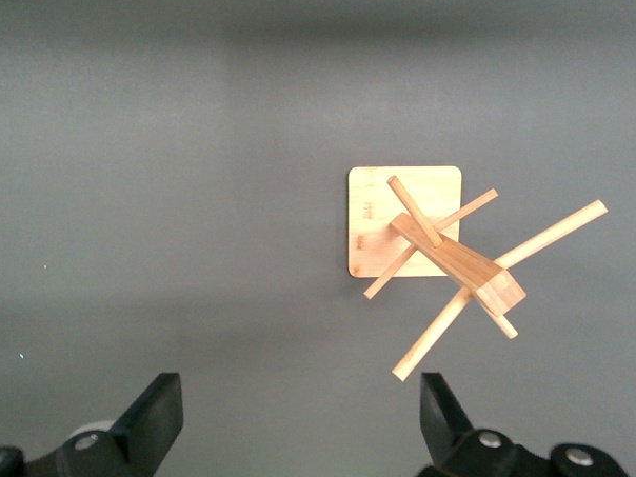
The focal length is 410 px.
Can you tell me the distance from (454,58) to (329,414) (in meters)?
0.563

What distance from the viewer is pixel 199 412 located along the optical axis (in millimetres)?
646

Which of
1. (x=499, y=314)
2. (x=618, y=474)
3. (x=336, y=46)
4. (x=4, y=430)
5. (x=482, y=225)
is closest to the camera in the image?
(x=618, y=474)

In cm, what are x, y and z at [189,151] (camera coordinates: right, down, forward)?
(-18.3, -12.4, 57.8)

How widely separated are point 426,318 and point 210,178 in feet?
1.263

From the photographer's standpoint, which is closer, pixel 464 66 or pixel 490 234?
pixel 464 66

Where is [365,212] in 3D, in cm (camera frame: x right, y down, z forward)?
(6.8, -3.7, 58.3)

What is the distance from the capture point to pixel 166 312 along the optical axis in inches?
24.32

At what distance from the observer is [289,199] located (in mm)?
590

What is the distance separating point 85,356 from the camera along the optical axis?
2.063 ft

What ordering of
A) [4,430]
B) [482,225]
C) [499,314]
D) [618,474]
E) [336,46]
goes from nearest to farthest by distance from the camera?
1. [618,474]
2. [499,314]
3. [336,46]
4. [482,225]
5. [4,430]

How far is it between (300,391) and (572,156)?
1.761 ft

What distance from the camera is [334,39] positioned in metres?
0.554

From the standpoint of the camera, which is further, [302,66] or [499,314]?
[302,66]

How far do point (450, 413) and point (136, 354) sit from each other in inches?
24.26

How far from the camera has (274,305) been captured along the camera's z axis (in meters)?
0.617

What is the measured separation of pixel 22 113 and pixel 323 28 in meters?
0.435

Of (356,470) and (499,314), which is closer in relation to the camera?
(499,314)

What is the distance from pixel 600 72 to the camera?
56.2 centimetres

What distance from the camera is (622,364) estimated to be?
2.083ft

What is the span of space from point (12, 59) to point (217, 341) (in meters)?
0.487

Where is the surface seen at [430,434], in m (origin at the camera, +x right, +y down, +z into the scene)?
(0.037, 0.064, 0.132)

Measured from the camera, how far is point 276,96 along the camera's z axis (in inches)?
22.28
